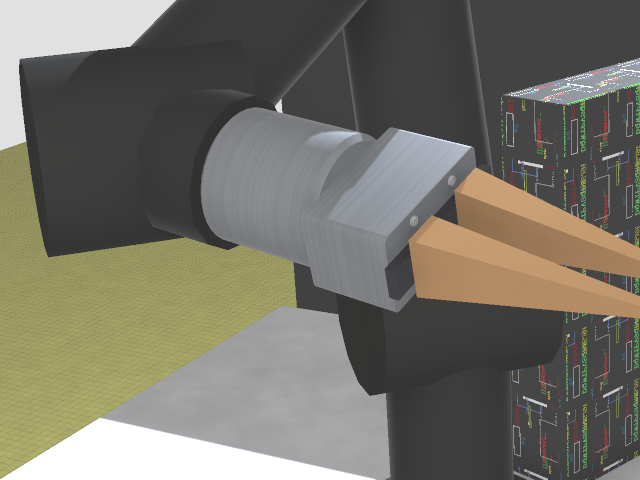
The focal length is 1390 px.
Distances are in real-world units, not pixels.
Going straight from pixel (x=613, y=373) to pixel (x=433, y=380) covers 217mm.
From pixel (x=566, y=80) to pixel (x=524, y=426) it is 256mm.
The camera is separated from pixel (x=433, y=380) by 855mm.
